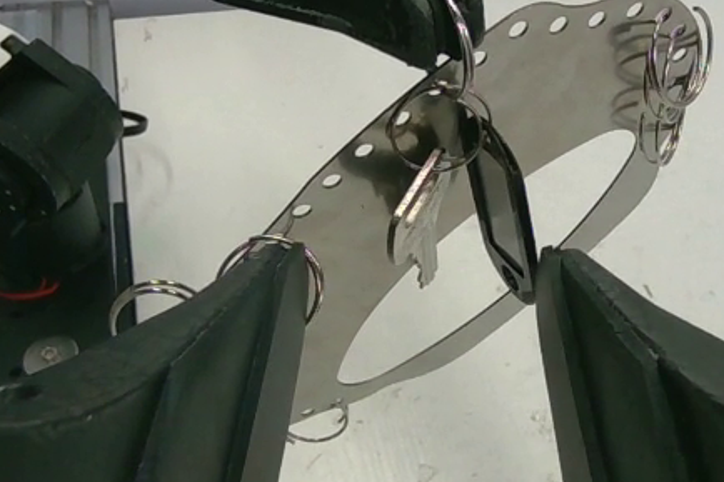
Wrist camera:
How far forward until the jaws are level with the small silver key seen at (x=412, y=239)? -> 0.6 cm
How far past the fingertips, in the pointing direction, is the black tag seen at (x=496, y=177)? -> 0.8 cm
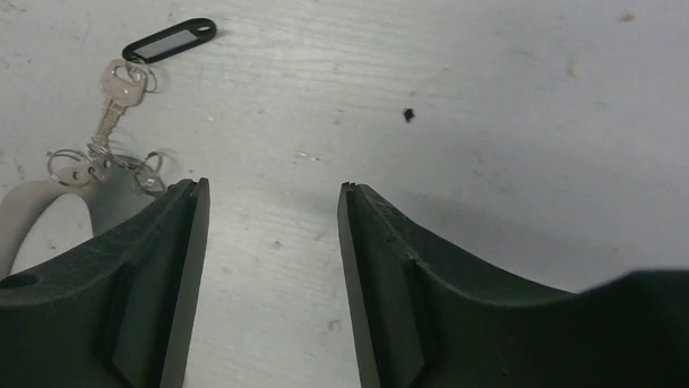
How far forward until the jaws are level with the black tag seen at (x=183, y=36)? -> 10.9 cm
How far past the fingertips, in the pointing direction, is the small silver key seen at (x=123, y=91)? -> 9.6 cm
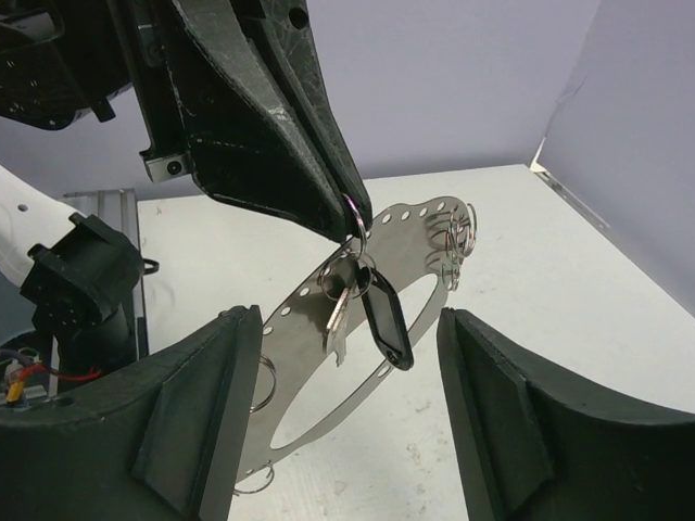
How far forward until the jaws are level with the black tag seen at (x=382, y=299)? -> 0.8 cm
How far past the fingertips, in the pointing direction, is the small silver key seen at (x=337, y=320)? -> 0.6 cm
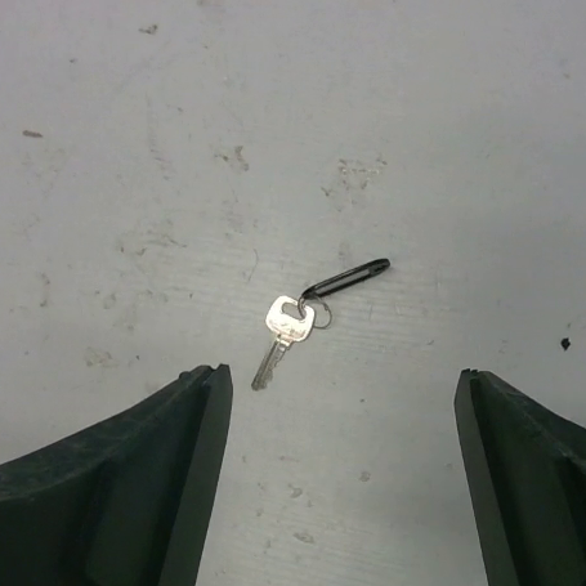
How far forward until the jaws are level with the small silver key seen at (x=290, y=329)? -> 10.3 cm
